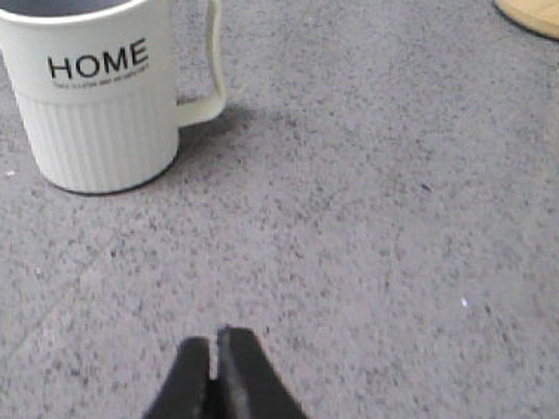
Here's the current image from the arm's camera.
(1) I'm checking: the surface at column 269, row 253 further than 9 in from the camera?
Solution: Yes
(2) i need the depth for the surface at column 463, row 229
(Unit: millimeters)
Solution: 328 mm
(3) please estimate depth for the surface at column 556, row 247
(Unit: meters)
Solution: 0.319 m
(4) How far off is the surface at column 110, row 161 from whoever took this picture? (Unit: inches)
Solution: 13.2 in
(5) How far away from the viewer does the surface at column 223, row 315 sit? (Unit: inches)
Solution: 11.4 in
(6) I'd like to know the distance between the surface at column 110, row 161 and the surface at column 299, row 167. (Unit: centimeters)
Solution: 9.4 cm
